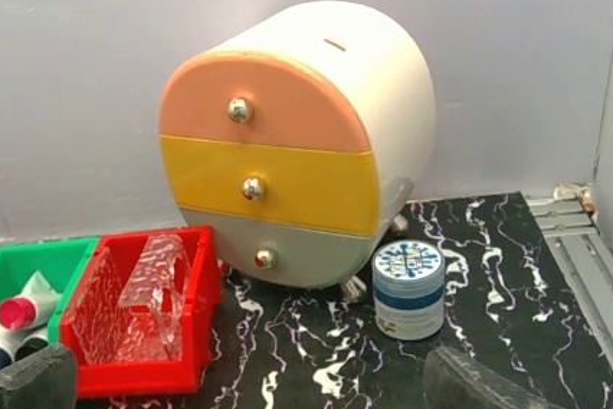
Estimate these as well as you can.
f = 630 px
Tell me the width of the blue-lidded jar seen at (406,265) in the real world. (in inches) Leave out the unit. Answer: 2.4
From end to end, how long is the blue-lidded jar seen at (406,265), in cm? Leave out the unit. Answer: 8.9
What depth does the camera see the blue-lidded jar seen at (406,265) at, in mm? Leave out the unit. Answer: 550
